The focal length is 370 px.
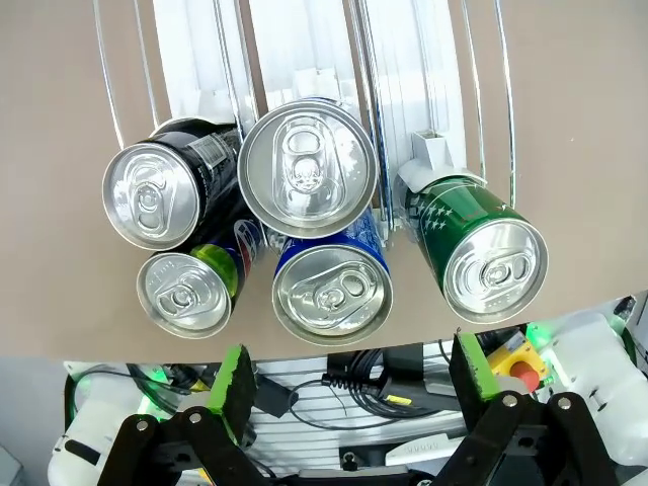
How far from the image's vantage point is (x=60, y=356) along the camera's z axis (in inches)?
14.69

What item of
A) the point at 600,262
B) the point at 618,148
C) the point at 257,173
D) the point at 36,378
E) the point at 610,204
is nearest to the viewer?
the point at 257,173

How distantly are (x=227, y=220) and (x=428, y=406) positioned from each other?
0.459m

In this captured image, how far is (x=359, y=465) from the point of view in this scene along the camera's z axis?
1.987ft

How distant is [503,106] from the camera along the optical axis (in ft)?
0.810

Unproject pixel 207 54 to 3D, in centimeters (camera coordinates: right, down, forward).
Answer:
(-8.4, -14.0, 23.1)

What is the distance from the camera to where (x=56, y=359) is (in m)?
0.376

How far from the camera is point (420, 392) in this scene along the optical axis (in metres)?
0.503

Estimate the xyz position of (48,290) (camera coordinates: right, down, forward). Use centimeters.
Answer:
(-31.1, 4.8, 33.0)

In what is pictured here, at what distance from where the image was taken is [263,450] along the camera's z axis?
0.641m

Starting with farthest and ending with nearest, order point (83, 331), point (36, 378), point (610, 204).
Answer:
point (36, 378), point (83, 331), point (610, 204)

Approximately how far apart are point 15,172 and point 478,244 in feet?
1.335

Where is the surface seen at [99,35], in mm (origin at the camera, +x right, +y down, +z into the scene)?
(-179, -169, 219)

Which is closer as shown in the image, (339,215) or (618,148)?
(339,215)

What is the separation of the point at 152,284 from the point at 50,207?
22.0 cm

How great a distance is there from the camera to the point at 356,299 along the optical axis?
0.504ft

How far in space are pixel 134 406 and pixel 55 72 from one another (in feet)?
1.705

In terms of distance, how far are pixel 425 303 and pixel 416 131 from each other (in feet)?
0.504

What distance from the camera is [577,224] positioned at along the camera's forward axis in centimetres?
28.6

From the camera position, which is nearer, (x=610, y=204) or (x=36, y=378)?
(x=610, y=204)

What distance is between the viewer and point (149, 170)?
150 mm

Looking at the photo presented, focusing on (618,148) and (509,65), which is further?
(618,148)

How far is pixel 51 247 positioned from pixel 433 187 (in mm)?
364
